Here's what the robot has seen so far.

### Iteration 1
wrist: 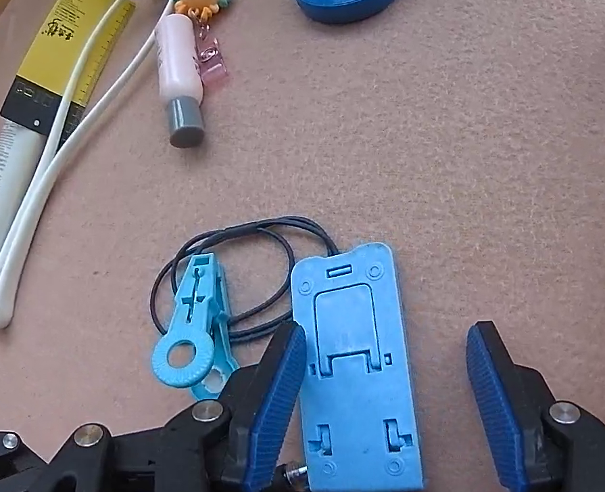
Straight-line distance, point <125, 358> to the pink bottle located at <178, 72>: 121 millimetres.
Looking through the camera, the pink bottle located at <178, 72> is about 163 millimetres away.
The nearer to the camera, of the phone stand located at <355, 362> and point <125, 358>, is the phone stand located at <355, 362>.
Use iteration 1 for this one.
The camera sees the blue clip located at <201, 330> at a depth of 123 millimetres.

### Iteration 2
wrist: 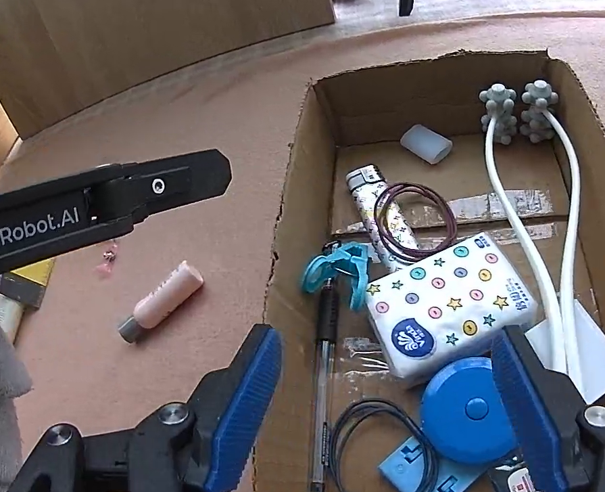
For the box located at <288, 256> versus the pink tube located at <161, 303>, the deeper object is the pink tube.
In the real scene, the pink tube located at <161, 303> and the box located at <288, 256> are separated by 112 millimetres, point to point.
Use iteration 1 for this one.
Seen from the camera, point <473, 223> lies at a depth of 126 millimetres.

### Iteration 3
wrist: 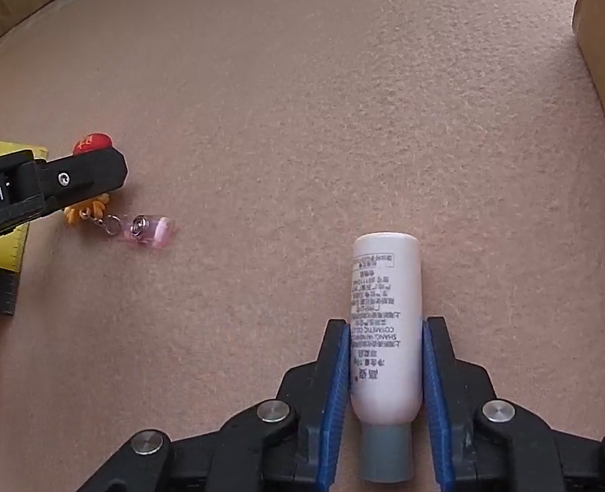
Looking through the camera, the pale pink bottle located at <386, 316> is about 108 millimetres away.
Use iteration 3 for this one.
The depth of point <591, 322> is 106 millimetres.
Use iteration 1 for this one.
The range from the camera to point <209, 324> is 130 millimetres.
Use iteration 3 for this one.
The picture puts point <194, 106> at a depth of 184 millimetres.
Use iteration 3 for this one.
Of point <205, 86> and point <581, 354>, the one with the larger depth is point <205, 86>.
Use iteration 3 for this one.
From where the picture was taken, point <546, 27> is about 144 millimetres away.
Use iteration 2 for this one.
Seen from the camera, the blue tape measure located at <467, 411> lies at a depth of 158 millimetres.
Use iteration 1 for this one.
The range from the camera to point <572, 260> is 112 millimetres.
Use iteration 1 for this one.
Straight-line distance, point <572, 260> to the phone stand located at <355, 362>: 76 millimetres.
